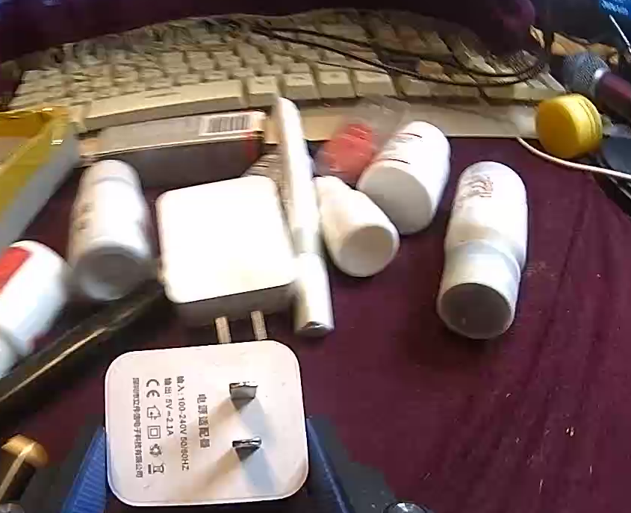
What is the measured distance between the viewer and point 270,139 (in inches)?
8.96

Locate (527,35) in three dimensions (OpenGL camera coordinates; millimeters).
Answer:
(164, 162, -287)

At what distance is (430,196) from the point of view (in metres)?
0.193

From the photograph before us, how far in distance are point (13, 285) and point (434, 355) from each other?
0.504 ft

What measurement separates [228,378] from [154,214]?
0.133 m

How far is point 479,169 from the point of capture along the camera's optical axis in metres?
0.193

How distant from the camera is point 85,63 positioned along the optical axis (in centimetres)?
31.3

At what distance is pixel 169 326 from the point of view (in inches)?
6.50

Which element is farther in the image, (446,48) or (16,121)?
(446,48)

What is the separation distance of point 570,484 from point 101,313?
17.5 cm

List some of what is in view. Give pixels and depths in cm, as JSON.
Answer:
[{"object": "beige keyboard", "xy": [229, 75], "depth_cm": 30.2}]

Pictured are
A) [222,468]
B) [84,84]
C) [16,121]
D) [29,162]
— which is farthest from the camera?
[84,84]

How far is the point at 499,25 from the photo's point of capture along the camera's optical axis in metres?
0.295

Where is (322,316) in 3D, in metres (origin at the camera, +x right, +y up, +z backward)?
(0.003, -0.021, -0.161)

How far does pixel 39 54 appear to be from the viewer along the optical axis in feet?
0.997

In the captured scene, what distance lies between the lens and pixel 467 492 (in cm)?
11.9

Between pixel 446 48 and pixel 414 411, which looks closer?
pixel 414 411

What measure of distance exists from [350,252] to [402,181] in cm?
4.2
